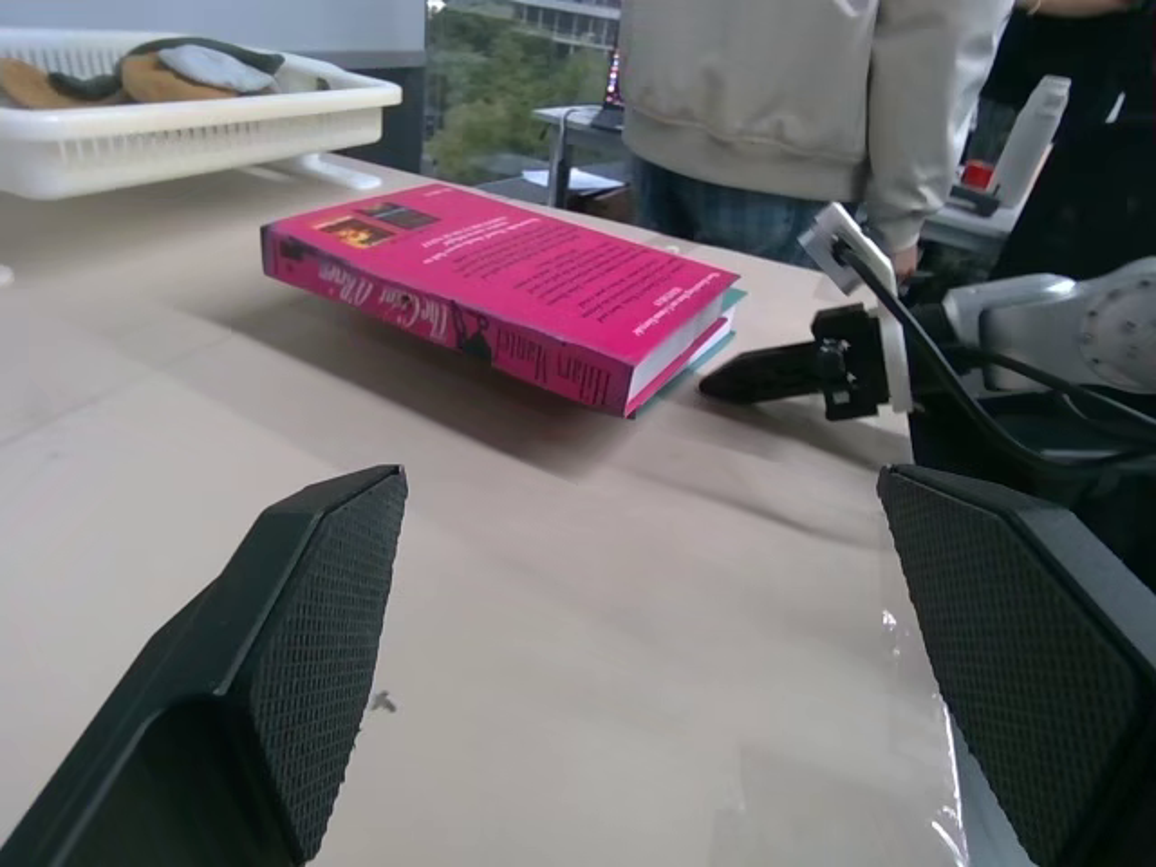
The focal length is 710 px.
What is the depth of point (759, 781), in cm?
21.9
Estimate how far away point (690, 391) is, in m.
0.435
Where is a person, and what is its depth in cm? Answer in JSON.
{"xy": [813, 91], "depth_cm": 81.9}
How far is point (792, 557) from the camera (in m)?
0.314
